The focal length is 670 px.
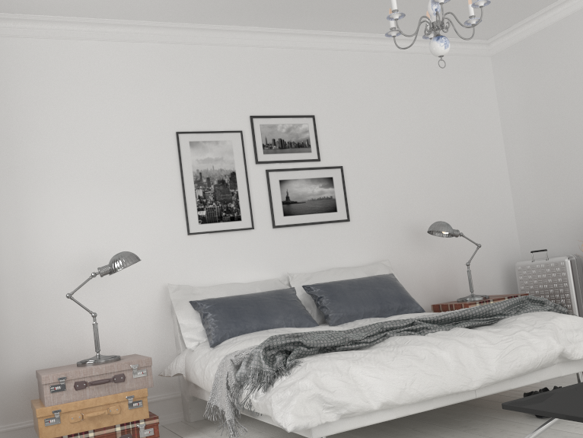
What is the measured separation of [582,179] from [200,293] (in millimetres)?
3437

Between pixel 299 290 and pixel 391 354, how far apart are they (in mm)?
2067

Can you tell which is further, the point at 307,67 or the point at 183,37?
the point at 307,67

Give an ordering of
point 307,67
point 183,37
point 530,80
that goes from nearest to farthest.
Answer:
point 183,37 < point 307,67 < point 530,80

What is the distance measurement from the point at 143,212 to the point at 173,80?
108 cm

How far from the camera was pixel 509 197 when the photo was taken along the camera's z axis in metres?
6.60

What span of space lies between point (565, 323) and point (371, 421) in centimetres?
137

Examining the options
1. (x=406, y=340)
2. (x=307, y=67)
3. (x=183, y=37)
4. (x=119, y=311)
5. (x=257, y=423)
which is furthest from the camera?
(x=307, y=67)

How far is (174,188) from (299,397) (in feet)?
8.89

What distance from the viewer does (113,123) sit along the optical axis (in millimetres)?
5122

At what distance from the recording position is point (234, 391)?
137 inches

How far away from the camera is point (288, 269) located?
554cm

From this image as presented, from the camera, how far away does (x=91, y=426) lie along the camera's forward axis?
4103 millimetres

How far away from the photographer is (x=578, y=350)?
11.7 ft

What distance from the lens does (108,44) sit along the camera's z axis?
5186 millimetres

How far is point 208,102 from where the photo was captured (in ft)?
17.9

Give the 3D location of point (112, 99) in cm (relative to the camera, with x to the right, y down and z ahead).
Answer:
(-134, -90, 514)

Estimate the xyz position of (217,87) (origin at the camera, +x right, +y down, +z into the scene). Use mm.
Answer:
(-598, -1058, 5496)

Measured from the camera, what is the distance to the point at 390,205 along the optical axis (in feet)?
19.7

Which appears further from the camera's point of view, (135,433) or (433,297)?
(433,297)

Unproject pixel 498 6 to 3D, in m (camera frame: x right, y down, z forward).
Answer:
(1.78, -1.83, 5.77)

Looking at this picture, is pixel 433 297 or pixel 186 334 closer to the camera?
pixel 186 334

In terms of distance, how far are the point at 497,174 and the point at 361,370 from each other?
13.2 feet
